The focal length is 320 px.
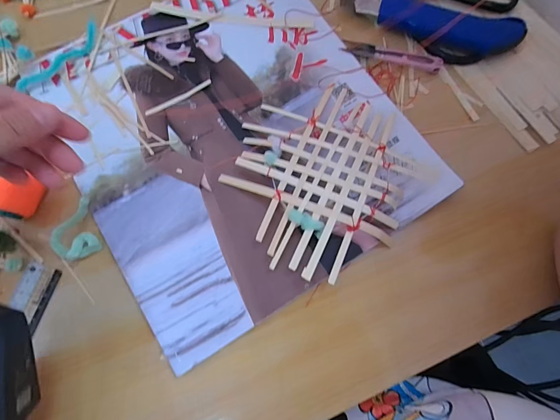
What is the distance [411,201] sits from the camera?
0.903ft

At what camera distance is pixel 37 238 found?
0.930 feet

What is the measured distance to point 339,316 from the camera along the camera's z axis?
26.8cm

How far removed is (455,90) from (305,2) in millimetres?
179

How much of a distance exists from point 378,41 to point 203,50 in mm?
180

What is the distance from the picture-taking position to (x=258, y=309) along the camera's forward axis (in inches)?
10.12

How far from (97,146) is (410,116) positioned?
0.295 m

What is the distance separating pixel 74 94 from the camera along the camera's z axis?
12.56 inches

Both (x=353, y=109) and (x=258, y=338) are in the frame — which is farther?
(x=353, y=109)

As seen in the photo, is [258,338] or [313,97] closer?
[258,338]

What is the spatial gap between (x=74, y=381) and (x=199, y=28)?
0.338 meters

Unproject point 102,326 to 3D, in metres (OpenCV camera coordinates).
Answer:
(-0.143, 0.095, 0.265)

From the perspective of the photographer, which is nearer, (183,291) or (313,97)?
(183,291)

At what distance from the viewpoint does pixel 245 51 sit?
0.328 meters

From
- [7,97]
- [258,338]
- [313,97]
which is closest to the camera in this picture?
[7,97]

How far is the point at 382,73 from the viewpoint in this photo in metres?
0.319

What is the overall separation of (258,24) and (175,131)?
143 millimetres

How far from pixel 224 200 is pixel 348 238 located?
0.113m

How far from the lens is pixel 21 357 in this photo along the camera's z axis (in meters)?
0.178

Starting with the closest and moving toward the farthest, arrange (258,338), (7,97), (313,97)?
1. (7,97)
2. (258,338)
3. (313,97)

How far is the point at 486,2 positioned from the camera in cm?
32.2

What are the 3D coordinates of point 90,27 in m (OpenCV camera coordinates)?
(-0.179, -0.173, 0.322)

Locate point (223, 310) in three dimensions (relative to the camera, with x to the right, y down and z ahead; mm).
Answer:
(-45, 82, 259)
